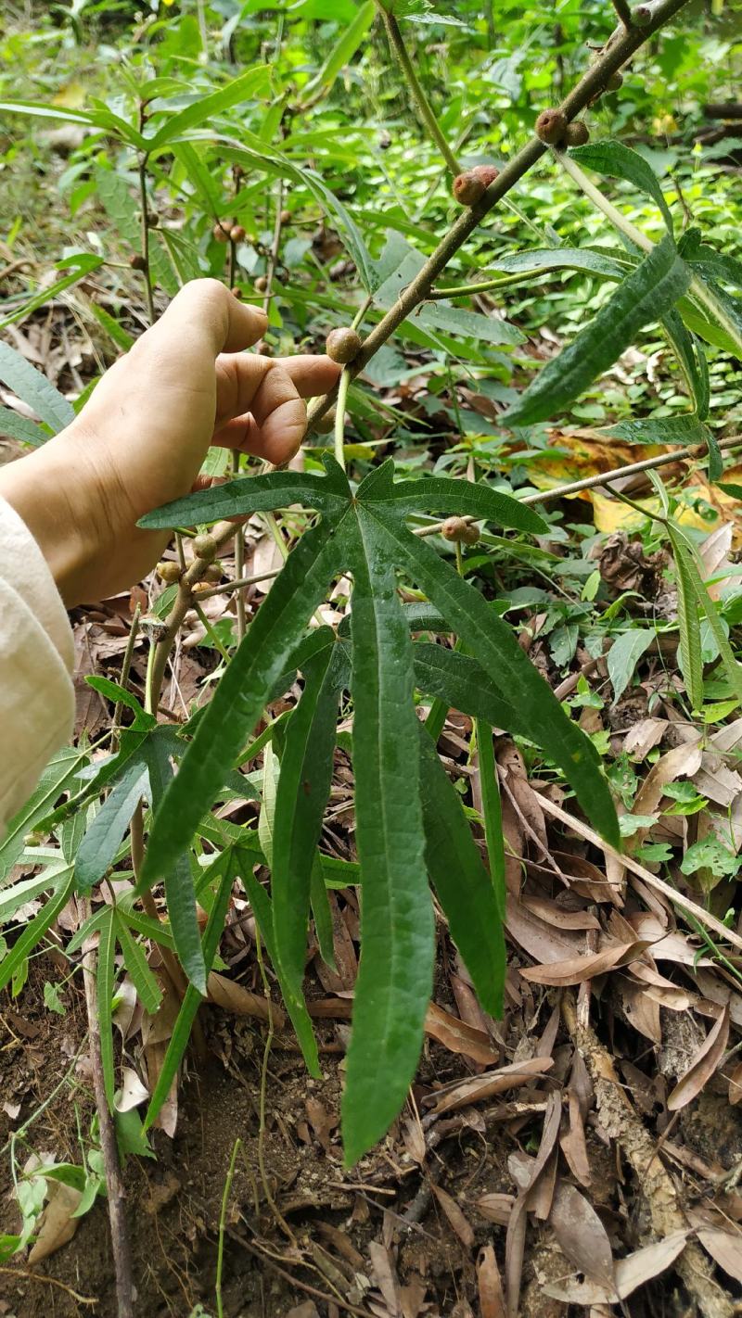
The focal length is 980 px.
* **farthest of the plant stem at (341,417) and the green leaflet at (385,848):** the plant stem
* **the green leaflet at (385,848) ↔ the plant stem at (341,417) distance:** 17.5 centimeters
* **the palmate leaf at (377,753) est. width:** 14.0 centimeters
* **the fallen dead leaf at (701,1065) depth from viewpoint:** 52.4 centimeters
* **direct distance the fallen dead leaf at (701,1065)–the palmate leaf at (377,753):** 32.6 centimeters
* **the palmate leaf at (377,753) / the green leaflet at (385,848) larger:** the palmate leaf
